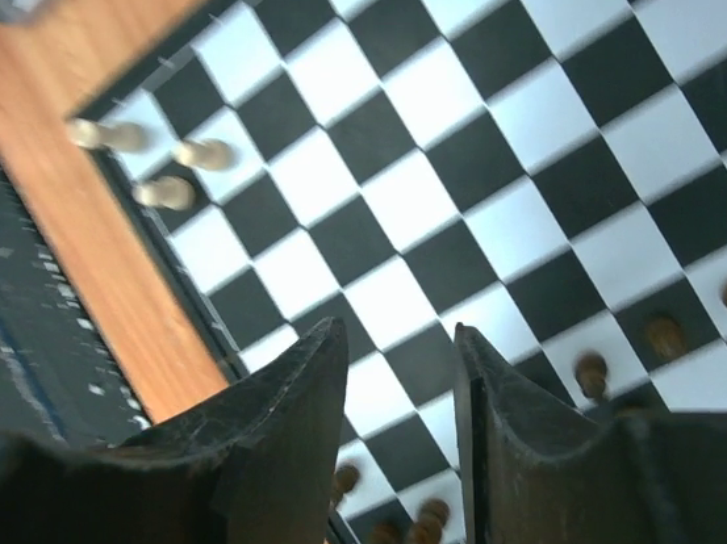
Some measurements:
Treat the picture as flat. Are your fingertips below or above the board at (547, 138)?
below

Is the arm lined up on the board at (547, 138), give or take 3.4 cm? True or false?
false

